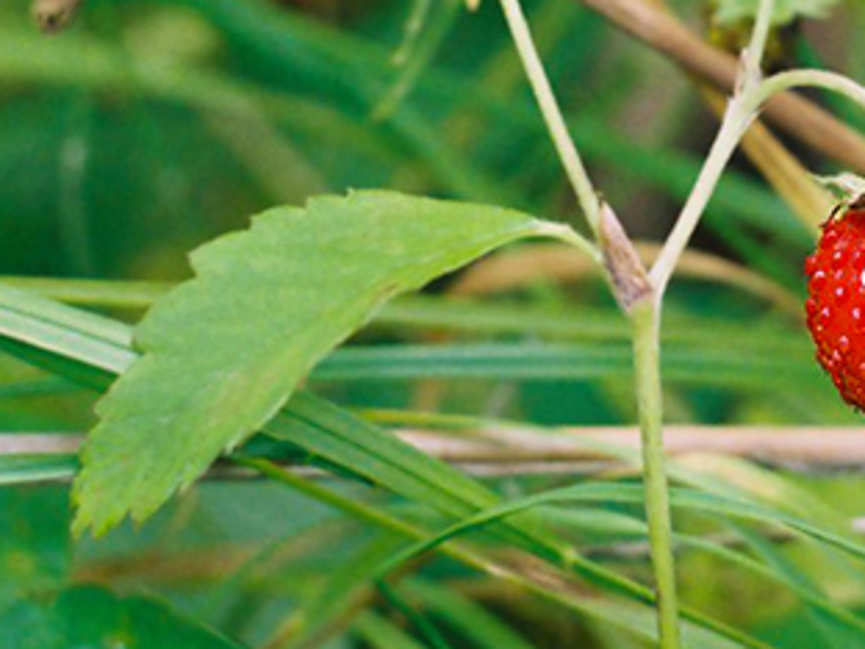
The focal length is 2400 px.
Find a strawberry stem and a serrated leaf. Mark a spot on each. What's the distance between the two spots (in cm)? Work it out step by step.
Strawberry stem: pixel (542, 92), depth ≈ 12.9 cm
Serrated leaf: pixel (264, 331), depth ≈ 12.3 cm
Offset in the image plane ≈ 1.9 cm
Depth offset = 12.9 - 12.3 = 0.6 cm
Distance = √(offset in the image plane² + depth offset²) = √(1.9² + 0.6²) = 2.0 cm
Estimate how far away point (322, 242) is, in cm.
12.7
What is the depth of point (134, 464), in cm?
12.2
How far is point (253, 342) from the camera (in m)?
0.123
